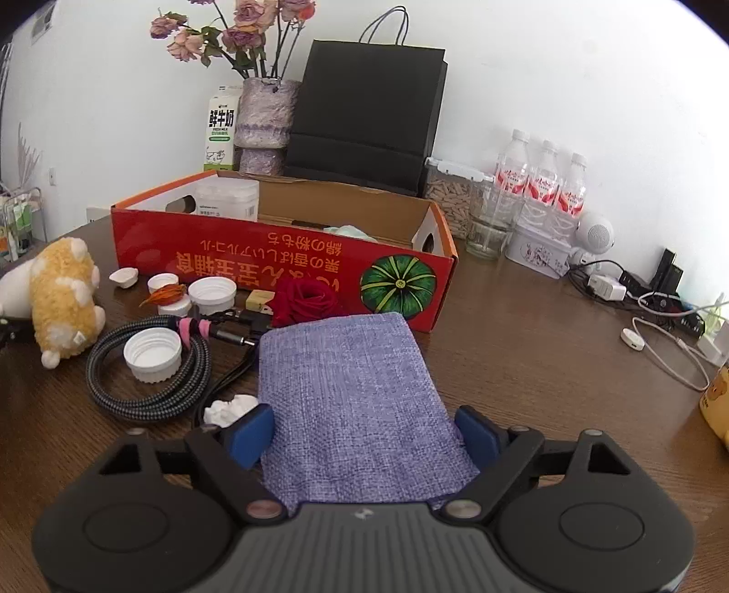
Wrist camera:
From this vantage point, how far off is the point at (233, 314), in cm? Roughly is fine. Tell me briefly.
Maybe 25 cm.

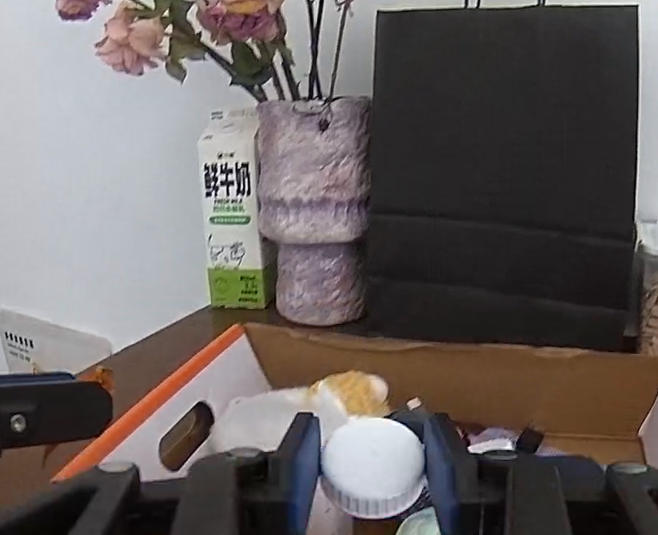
From this vantage point, how far off is the point at (30, 94), in cm? Roughly is fine. Tell me briefly.
Maybe 98 cm.

